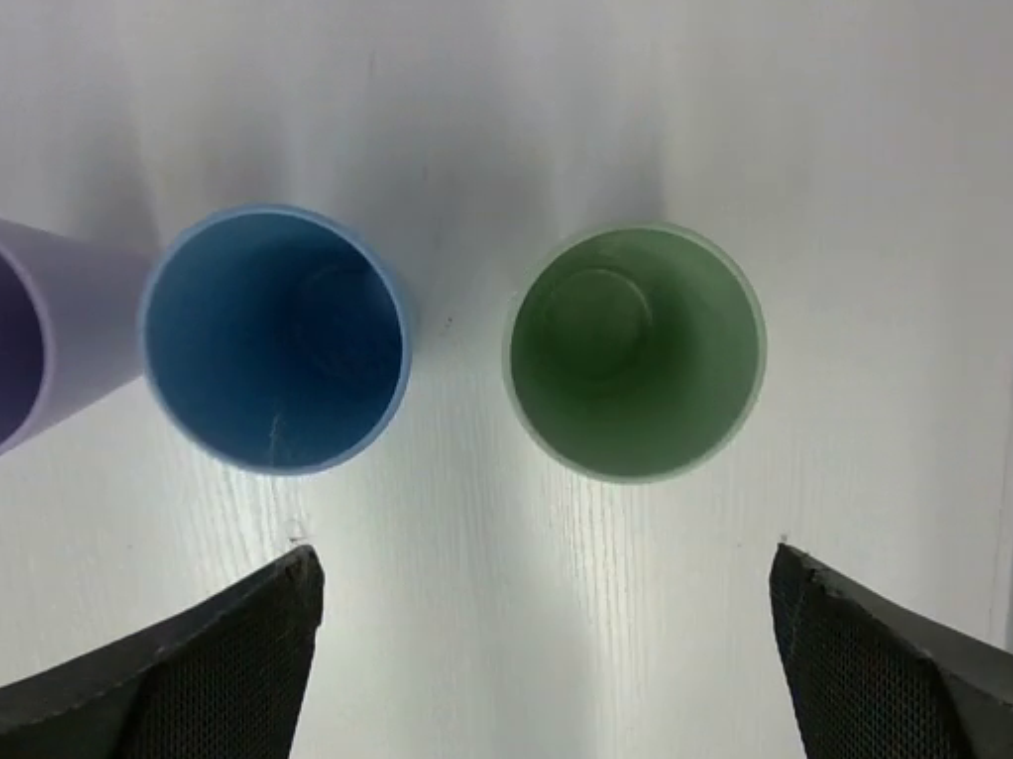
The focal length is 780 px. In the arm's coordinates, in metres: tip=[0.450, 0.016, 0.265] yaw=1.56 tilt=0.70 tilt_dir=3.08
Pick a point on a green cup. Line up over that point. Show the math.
Green cup: at (637, 341)
Where the gripper would land: (526, 412)
Offset right in the image ≈ 0.055 m
Offset up in the image ≈ 0.036 m
Image right, in the arm's axes = (cos(yaw), sin(yaw)) = (cos(1.56), sin(1.56)) = (0.011, 1.000)
Image up, in the arm's axes = (-sin(yaw), cos(yaw)) = (-1.000, 0.011)
Move = offset right · image right + offset up · image up = 0.055 · (0.011, 1.000) + 0.036 · (-1.000, 0.011) = (-0.035, 0.055) m
Goal = tip + move = (0.450, 0.016) + (-0.035, 0.055) = (0.415, 0.071) m
Distance to move = √((-0.035)² + 0.055²) = 0.065 m
Already lined up (within 0.02 m)? 0.065 ≥ 0.02, so no
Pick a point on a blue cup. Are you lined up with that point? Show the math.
Blue cup: at (274, 322)
Where the gripper would land: (526, 412)
Offset right in the image ≈ -0.113 m
Offset up in the image ≈ 0.046 m
Image right, in the arm's axes = (cos(yaw), sin(yaw)) = (cos(1.56), sin(1.56)) = (0.011, 1.000)
Image up, in the arm's axes = (-sin(yaw), cos(yaw)) = (-1.000, 0.011)
Move = offset right · image right + offset up · image up = -0.113 · (0.011, 1.000) + 0.046 · (-1.000, 0.011) = (-0.047, -0.112) m
Goal = tip + move = (0.450, 0.016) + (-0.047, -0.112) = (0.403, -0.096) m
Distance to move = √((-0.047)² + (-0.112)²) = 0.121 m
Lined up (within 0.02 m)? 0.121 ≥ 0.02, so no
